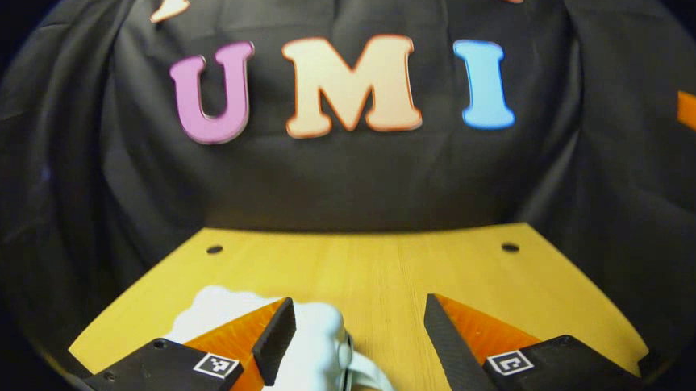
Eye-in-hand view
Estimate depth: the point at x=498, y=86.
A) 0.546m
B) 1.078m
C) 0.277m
A
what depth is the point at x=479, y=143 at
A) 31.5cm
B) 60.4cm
B
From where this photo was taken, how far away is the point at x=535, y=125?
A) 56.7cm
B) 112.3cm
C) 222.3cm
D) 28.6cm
A
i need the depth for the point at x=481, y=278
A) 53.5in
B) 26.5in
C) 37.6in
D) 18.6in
D
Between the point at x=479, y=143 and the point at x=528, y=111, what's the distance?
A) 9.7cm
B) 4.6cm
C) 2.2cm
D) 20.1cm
D
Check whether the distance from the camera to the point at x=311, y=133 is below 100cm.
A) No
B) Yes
B
